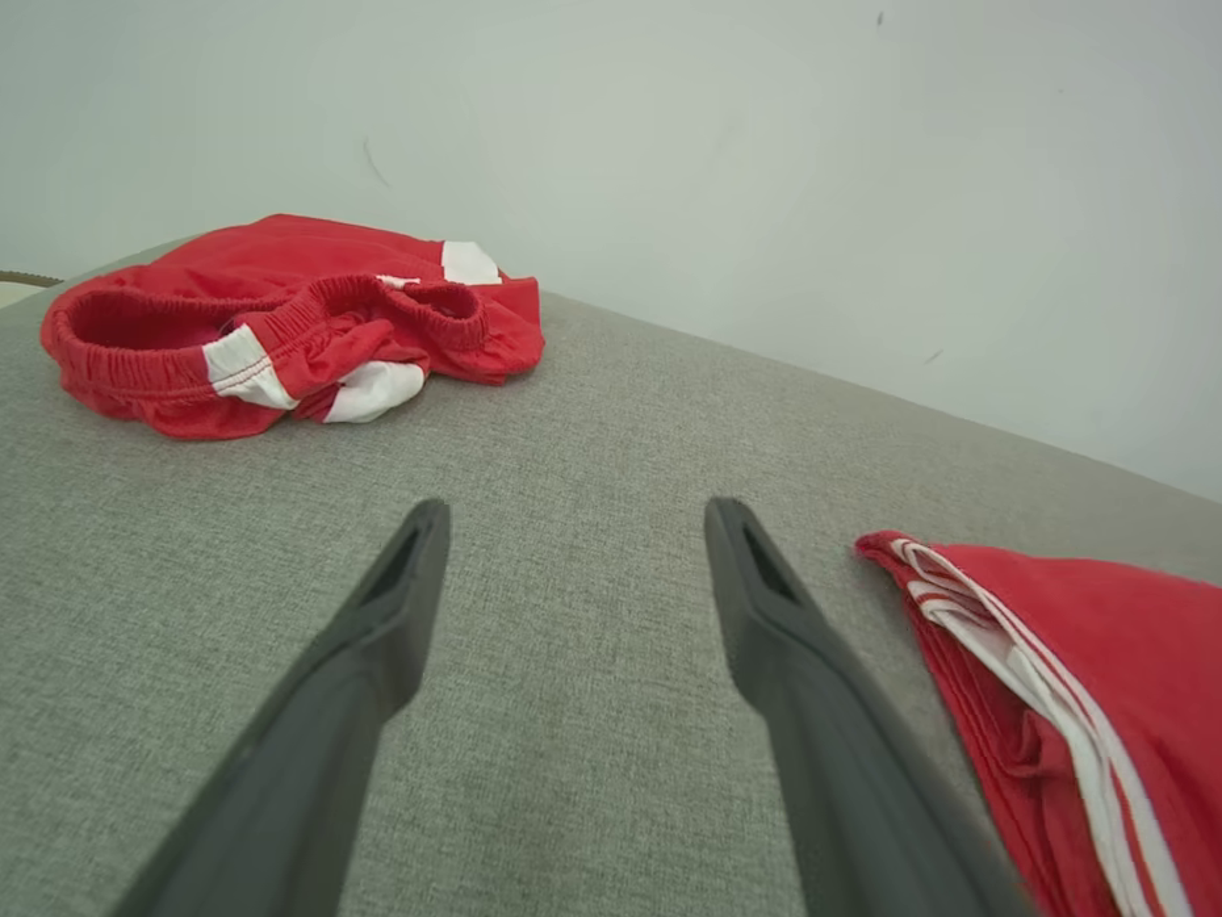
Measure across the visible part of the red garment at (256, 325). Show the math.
Actual size ≈ 23.0 cm
Edge pixels: (49, 352), (538, 290)
Size in pixels = √((538 - 49)² + (352 - 290)²) = 493 px
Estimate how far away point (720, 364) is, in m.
0.399
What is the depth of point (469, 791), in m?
0.160
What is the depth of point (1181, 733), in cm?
17.9
